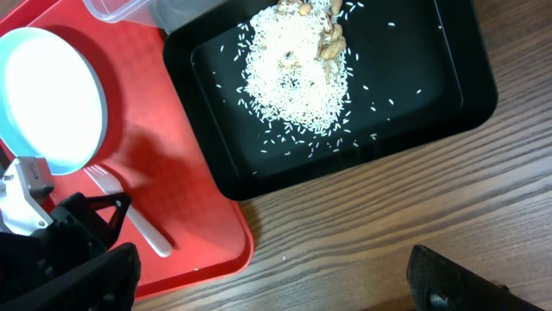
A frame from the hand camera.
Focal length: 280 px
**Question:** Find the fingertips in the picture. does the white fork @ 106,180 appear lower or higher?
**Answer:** higher

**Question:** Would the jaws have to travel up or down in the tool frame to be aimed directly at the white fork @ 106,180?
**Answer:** down

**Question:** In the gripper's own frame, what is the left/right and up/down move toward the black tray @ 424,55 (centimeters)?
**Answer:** right: 14.3, then up: 4.7

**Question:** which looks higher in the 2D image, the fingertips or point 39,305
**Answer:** the fingertips

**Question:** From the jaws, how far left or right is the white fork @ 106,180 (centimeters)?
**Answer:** left: 22.7

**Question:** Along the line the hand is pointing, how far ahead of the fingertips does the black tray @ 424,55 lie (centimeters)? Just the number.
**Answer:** 20.9

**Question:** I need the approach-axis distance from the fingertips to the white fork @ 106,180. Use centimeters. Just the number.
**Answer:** 25.4

